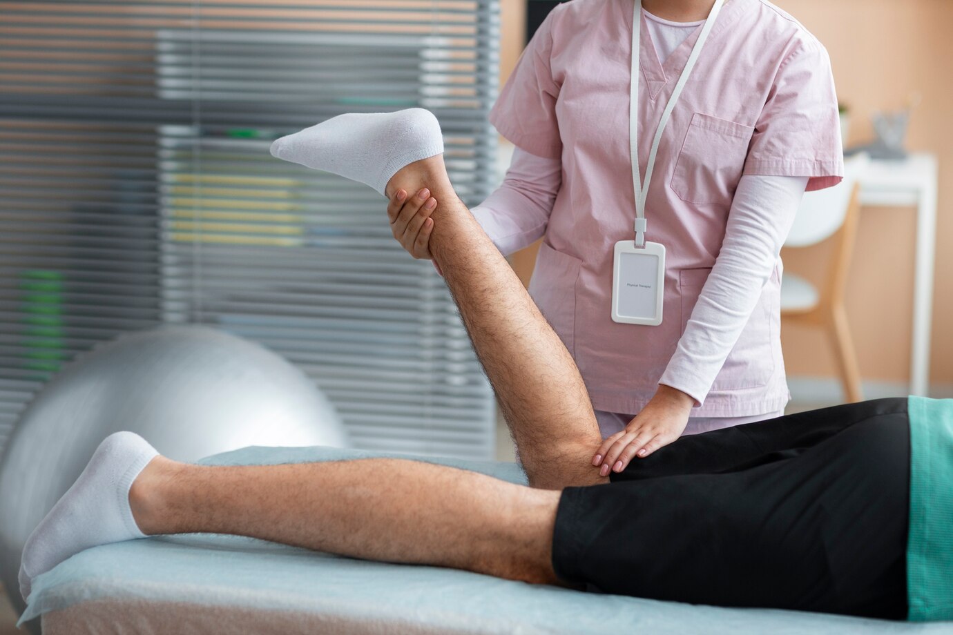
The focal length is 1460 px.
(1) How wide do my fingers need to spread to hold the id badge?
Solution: Approximately 0.2 ft
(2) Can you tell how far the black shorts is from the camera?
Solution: Approximately 5.3 ft
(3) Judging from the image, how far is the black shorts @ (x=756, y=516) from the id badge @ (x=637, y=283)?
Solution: Approximately 1.3 ft
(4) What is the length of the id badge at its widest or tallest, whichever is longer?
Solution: Approximately 0.4 ft
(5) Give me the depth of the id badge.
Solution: Approximately 6.3 ft
